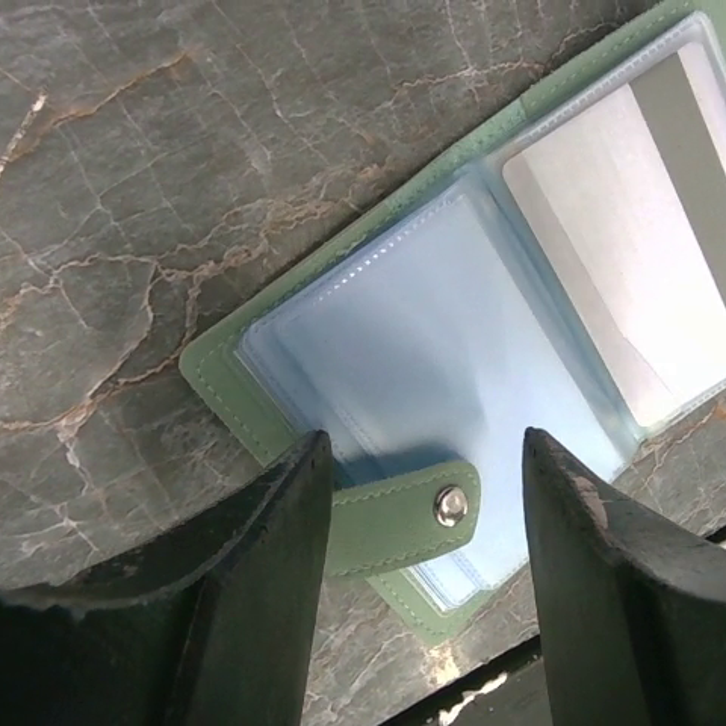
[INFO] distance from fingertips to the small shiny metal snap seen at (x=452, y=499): 1.8 cm.
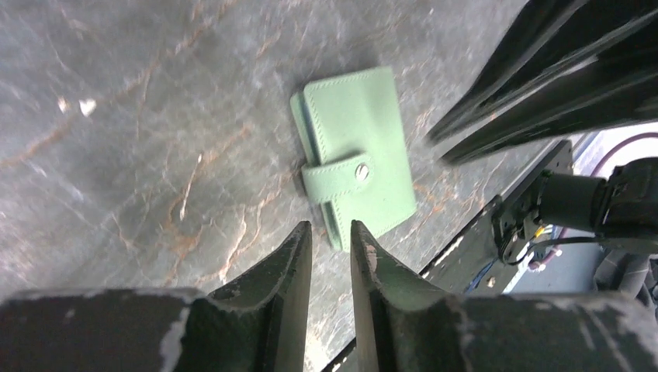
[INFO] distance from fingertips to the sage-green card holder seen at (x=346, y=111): 7.7 cm.
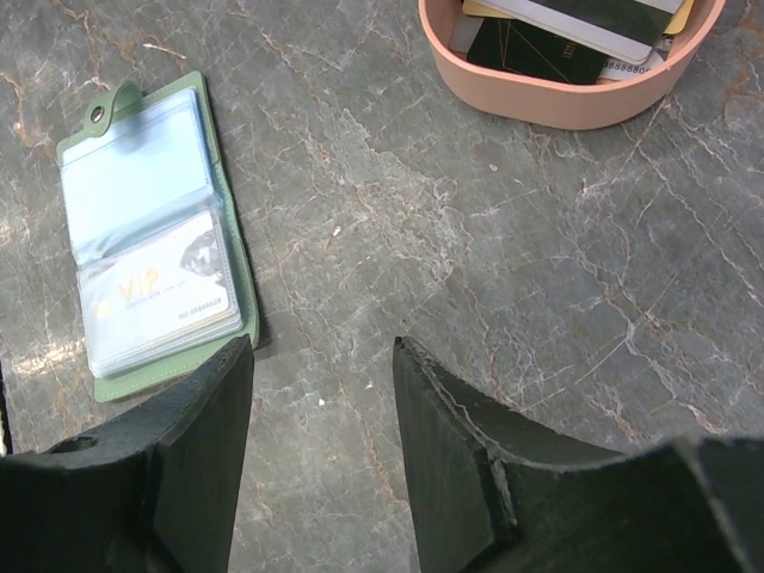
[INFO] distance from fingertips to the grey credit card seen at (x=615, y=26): 17.1 cm.
